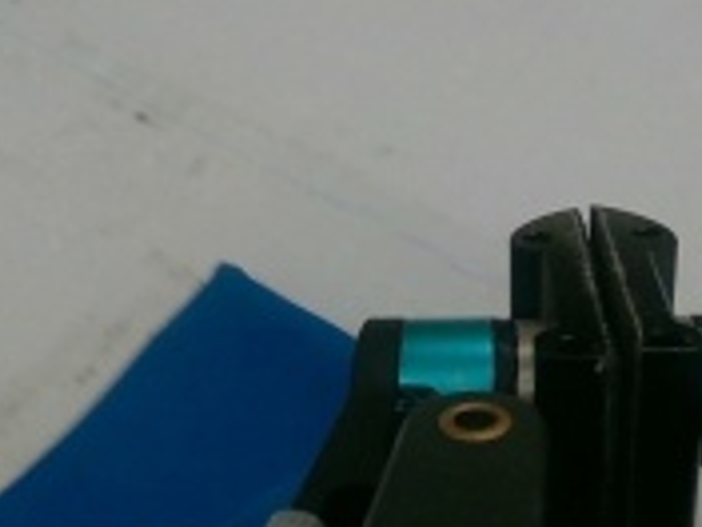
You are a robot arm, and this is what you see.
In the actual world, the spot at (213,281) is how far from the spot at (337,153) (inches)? 2.0 inches
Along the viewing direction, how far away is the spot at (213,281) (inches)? 9.2 inches
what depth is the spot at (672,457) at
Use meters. 0.082 meters
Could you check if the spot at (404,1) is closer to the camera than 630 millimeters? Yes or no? Yes
